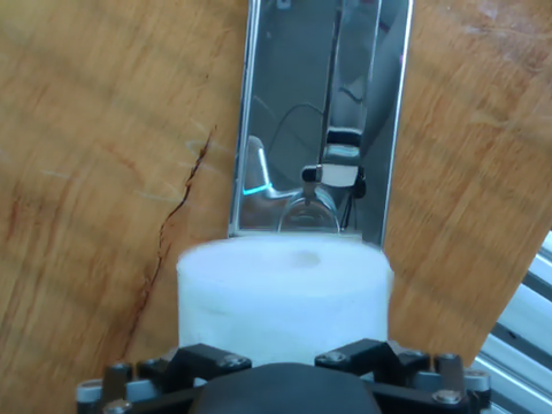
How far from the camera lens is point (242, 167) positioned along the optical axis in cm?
32.4

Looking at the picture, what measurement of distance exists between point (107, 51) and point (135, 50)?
16 millimetres

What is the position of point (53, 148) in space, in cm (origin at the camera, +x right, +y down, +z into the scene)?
(-13.6, -3.6, 32.3)

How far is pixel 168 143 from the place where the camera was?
326 millimetres

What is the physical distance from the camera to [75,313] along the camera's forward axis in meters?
0.331

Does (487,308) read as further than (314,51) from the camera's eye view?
Yes

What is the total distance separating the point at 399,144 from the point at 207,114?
0.124 m

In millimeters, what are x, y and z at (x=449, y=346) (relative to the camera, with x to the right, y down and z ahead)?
(114, 92, 342)

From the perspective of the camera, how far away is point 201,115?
32.5 cm

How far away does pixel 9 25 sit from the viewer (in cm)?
31.7

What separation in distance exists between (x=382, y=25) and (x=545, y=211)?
0.161 metres

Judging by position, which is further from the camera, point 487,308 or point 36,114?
point 487,308

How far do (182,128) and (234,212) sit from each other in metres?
0.061

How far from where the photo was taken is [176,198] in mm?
328

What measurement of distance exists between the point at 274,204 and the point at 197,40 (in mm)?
111

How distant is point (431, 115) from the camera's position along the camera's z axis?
33.2cm

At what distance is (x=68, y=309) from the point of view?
0.330m

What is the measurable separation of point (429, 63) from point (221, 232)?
0.561ft

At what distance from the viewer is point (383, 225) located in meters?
0.330

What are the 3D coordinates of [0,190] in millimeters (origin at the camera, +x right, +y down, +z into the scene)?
(-167, -10, 323)
